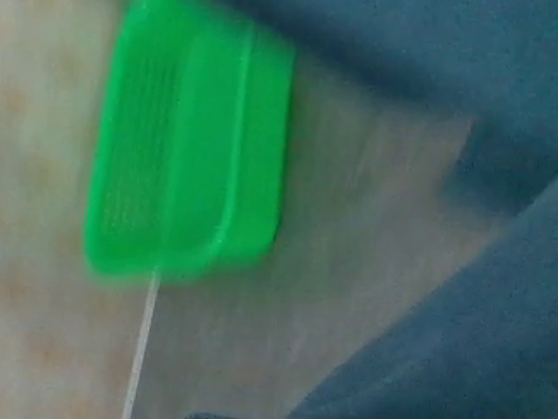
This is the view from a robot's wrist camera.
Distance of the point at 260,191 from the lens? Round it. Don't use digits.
sixty-six centimetres

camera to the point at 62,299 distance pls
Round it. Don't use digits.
eighty-one centimetres

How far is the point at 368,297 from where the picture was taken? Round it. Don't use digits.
sixty centimetres

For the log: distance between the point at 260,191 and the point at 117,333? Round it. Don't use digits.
thirty-four centimetres

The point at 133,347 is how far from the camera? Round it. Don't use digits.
eighty-five centimetres

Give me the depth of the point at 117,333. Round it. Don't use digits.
eighty-seven centimetres

